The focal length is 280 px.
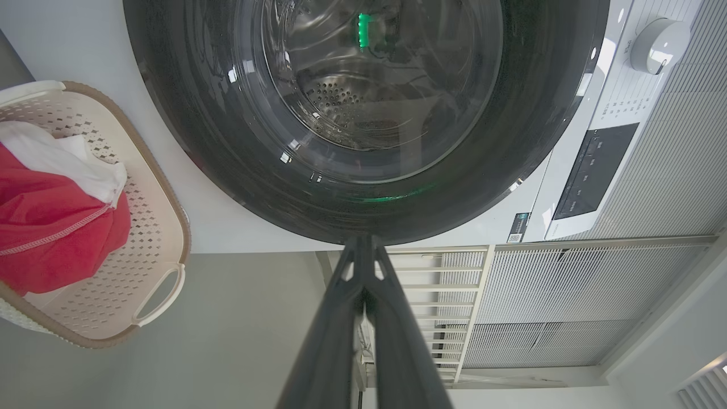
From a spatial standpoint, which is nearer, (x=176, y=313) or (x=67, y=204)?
(x=67, y=204)

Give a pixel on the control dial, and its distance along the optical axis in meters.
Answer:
(656, 43), 0.282 meters

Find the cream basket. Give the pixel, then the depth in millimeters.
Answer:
[164, 228], 430 millimeters

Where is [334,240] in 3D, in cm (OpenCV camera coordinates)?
(-4.2, 6.5, 41.0)

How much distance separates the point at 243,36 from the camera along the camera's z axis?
0.315 m

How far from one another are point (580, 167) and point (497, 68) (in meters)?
0.209

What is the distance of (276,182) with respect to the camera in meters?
0.371

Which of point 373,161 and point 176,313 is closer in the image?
point 373,161

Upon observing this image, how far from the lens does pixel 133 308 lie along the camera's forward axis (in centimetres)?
35.6

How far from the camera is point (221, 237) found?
1.570 feet

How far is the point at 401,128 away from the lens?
36.9 centimetres

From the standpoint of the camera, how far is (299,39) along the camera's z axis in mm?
331

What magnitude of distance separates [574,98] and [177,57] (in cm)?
41.7

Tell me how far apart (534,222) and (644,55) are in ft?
0.840

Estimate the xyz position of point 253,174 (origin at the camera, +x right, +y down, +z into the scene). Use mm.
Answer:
(-143, -28, 360)

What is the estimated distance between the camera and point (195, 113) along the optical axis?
316 mm

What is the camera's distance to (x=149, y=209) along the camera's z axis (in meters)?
0.417

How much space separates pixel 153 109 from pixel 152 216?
171 mm
